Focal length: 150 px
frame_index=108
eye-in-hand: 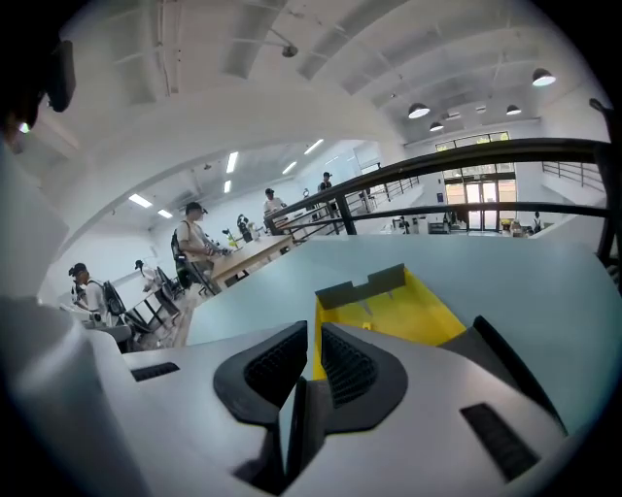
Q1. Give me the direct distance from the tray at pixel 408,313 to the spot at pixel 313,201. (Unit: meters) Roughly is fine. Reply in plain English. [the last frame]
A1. The tray at pixel 408,313 and the spot at pixel 313,201 sit about 1.0 m from each other.

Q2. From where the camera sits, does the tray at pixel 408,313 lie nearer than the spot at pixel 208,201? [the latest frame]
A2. yes

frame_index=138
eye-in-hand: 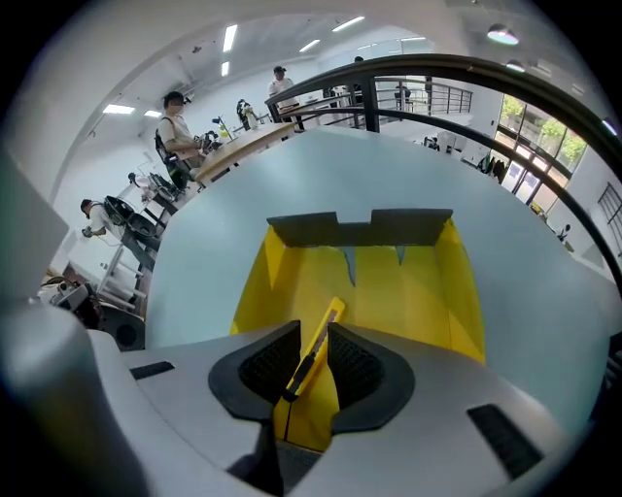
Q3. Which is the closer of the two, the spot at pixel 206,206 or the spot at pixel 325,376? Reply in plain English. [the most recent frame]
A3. In the comparison between the spot at pixel 206,206 and the spot at pixel 325,376, the closer to the camera is the spot at pixel 325,376.

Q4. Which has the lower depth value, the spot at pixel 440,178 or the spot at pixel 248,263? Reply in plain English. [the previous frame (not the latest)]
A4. Checking the spot at pixel 440,178 against the spot at pixel 248,263, the one with less depth is the spot at pixel 248,263.

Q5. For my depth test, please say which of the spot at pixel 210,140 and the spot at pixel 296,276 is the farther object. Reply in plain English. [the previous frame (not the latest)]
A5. Ranking the spot at pixel 210,140 and the spot at pixel 296,276 by depth, the farther comes out as the spot at pixel 210,140.

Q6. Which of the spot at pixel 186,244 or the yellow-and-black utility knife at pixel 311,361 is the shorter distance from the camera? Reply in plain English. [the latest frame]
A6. Comparing the spot at pixel 186,244 with the yellow-and-black utility knife at pixel 311,361, the nearer to the camera is the yellow-and-black utility knife at pixel 311,361.

